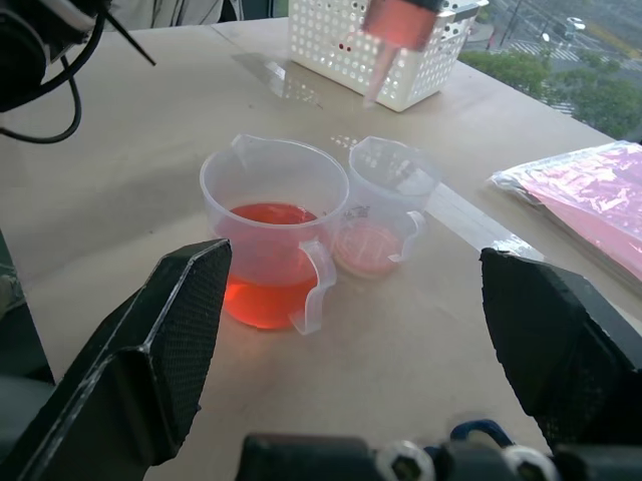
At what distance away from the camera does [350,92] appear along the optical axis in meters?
0.574

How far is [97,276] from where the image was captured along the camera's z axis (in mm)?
289

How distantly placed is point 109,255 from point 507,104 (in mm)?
624

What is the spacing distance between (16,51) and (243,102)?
0.296m

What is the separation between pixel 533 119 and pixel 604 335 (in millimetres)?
651

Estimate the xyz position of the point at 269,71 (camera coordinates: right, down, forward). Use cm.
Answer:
(-7.2, -25.4, 59.3)

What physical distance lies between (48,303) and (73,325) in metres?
0.028

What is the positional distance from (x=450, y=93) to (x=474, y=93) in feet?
0.165

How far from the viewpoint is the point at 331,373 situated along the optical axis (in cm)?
25.6

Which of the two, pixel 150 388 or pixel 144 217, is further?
pixel 144 217

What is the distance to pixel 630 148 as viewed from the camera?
1.666 ft

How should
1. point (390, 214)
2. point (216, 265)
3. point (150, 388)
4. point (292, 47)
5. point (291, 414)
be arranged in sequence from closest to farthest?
1. point (150, 388)
2. point (216, 265)
3. point (291, 414)
4. point (390, 214)
5. point (292, 47)

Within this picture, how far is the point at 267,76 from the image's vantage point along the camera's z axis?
0.576 metres

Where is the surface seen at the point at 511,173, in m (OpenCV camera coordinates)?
(0.226, -0.077, 0.456)

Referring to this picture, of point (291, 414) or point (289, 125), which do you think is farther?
point (289, 125)

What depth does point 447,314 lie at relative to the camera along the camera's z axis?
0.302 meters

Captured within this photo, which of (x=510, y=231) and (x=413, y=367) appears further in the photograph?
(x=510, y=231)

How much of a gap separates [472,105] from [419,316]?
1.467 feet

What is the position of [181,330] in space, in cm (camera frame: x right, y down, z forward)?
(-2.4, 1.6, 6.9)

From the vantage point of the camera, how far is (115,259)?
302 mm

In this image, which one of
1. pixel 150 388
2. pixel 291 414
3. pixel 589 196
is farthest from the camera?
pixel 589 196

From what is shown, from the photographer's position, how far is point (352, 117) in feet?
1.713

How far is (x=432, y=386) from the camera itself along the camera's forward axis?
257 mm
